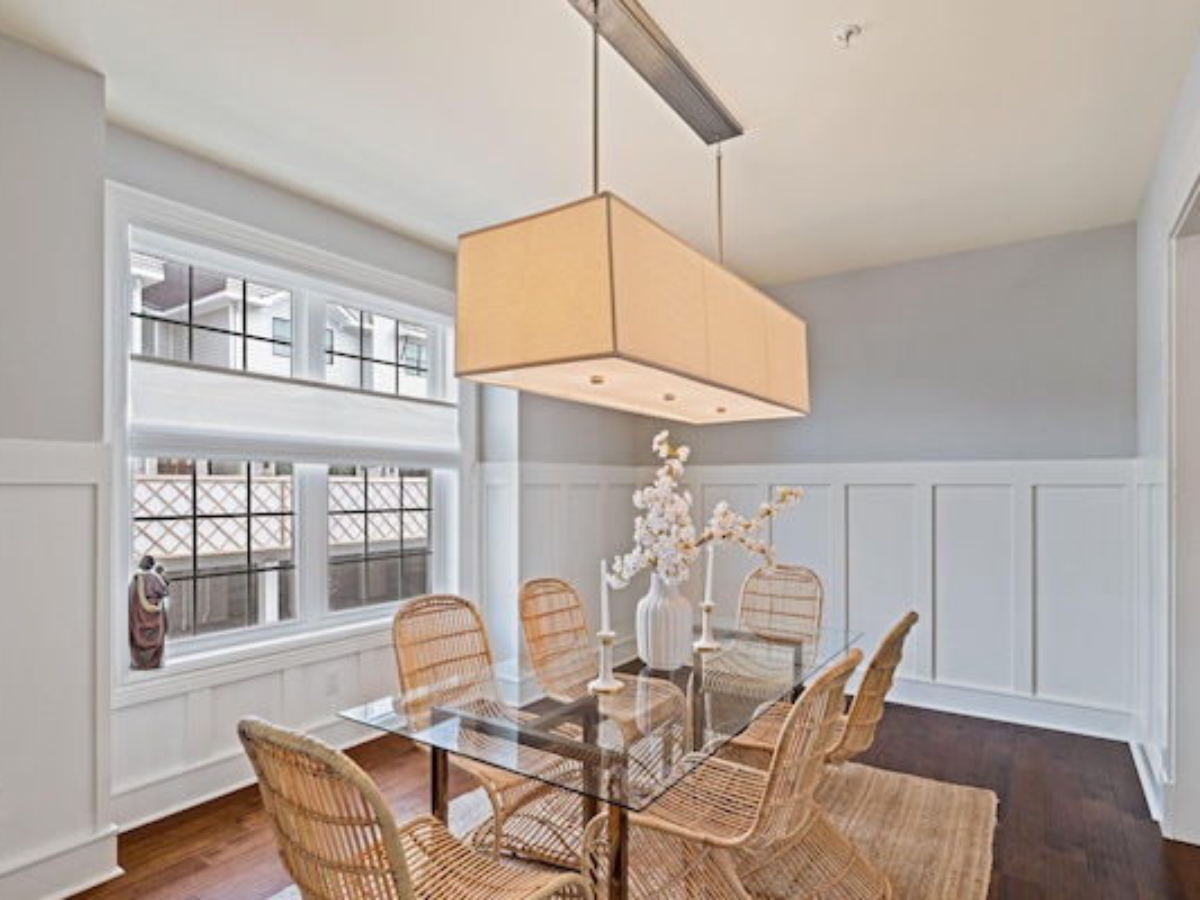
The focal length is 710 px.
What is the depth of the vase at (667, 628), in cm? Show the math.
Endpoints: (655, 573), (651, 669)
Actual size ≈ 31.7 cm
Size in pixels = sqrt((655 - 651)^2 + (669 - 573)^2) = 96 px
Depth = focal length * actual size / size in pixels = 710 * 31.7 / 96 = 234.4 cm
